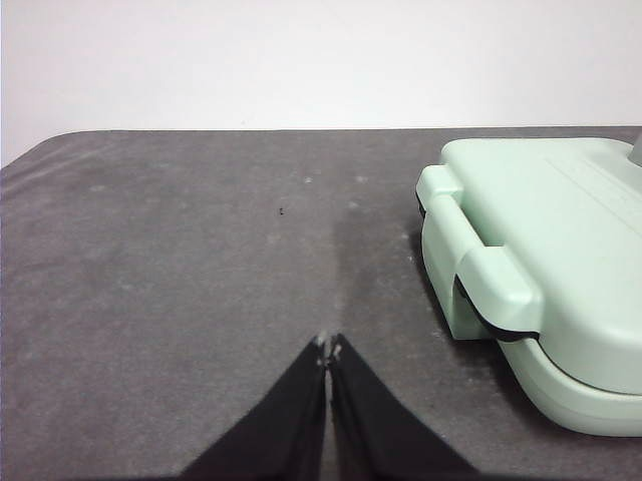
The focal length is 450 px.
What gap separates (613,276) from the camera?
8.66 inches

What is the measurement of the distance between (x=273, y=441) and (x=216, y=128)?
0.677 metres

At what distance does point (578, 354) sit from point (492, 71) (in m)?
0.588

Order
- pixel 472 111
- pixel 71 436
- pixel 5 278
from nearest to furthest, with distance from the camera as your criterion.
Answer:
pixel 71 436 → pixel 5 278 → pixel 472 111

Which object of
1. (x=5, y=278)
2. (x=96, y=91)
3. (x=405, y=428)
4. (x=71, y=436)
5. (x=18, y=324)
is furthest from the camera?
(x=96, y=91)

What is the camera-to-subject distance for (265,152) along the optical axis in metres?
0.616

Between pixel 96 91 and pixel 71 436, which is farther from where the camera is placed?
pixel 96 91

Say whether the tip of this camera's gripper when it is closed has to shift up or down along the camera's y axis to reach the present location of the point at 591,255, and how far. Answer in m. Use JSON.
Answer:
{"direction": "up", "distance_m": 0.022}

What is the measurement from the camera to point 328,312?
0.331m

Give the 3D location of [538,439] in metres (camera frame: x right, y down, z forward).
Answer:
(0.111, 0.106, 0.243)

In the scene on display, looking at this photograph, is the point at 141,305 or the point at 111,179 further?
the point at 111,179

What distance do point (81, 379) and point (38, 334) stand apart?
61 millimetres

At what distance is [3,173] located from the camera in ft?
1.796

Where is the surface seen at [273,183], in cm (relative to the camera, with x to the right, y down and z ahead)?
(-6.4, -6.7, 52.9)

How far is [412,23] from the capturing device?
0.646 meters

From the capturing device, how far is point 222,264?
385 millimetres

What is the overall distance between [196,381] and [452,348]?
0.539 feet

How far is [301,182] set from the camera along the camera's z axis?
53.2 cm

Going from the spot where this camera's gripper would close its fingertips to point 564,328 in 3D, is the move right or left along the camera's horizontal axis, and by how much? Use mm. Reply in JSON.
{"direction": "right", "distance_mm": 104}

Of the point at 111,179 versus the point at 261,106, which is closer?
the point at 111,179

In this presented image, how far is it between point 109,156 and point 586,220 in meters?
0.555

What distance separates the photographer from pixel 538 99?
2.326 ft

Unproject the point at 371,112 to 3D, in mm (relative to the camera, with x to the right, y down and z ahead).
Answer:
(66, -199, 705)

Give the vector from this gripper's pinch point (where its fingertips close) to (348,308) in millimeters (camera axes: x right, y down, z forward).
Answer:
(14, 20, 213)

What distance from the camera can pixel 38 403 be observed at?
0.262 m

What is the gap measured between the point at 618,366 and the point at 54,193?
53.2 cm

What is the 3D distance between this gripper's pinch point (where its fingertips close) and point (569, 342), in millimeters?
133
